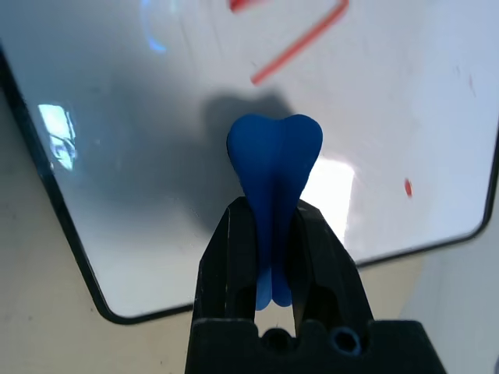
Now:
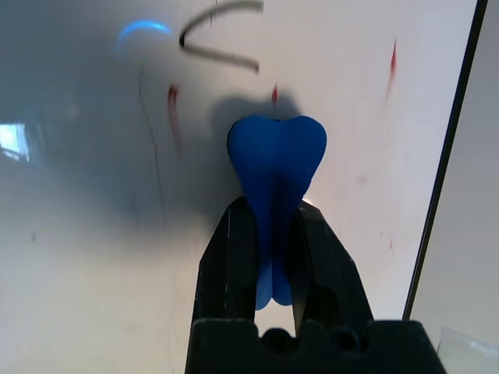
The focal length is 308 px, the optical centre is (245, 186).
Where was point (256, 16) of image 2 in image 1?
moved
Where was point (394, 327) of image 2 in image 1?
on the gripper
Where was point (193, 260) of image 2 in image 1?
hidden
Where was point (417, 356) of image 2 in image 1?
on the gripper
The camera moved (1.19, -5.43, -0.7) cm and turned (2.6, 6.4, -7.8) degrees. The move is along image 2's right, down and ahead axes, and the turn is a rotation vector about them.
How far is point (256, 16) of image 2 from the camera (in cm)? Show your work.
Match in image 1: it moved, so can't triangulate
Estimated depth ≈ 10.6 cm
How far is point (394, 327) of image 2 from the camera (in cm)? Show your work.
Match in image 1: it moves with the camera, so can't triangulate
Estimated depth ≈ 6.6 cm
